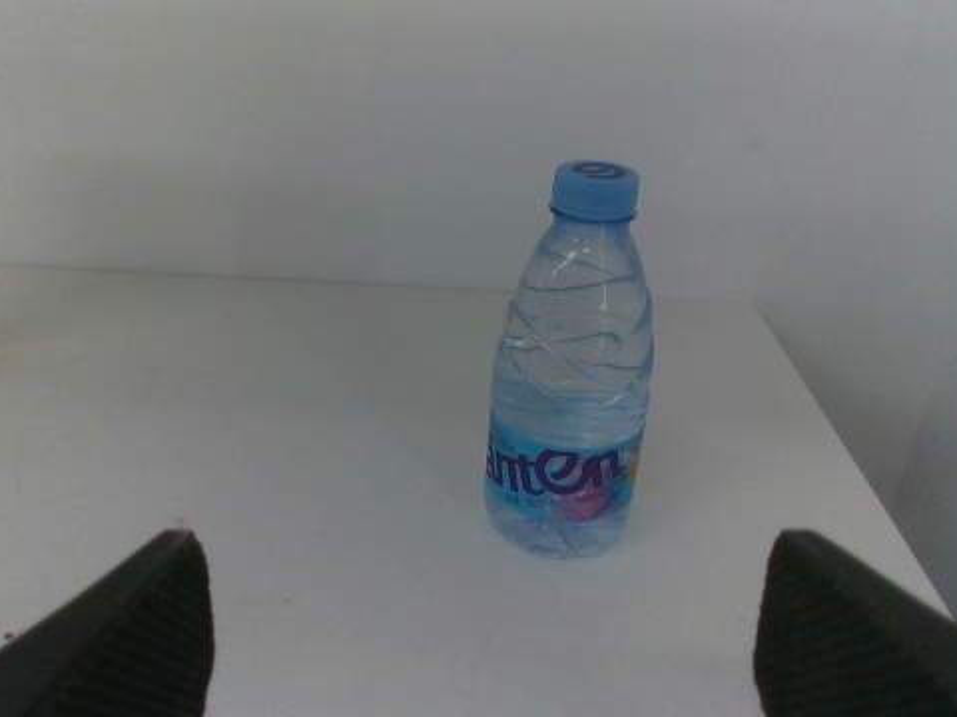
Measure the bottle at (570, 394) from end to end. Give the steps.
Physical size ≈ 16.8 cm
Edge pixels: (554, 557), (593, 162)
Size in pixels = √((593 - 554)² + (557 - 162)²) = 397 px
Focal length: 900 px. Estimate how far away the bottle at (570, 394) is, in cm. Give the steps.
Depth = focal length × physical size / size in pixels = 900 × 16.8 / 397 = 38.1 cm
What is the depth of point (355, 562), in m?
0.392
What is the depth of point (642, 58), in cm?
56.6
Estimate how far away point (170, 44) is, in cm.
57.0
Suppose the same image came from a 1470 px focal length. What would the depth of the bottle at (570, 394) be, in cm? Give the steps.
Depth = focal length × physical size / size in pixels = 1470 × 16.8 / 397 = 62.2 cm
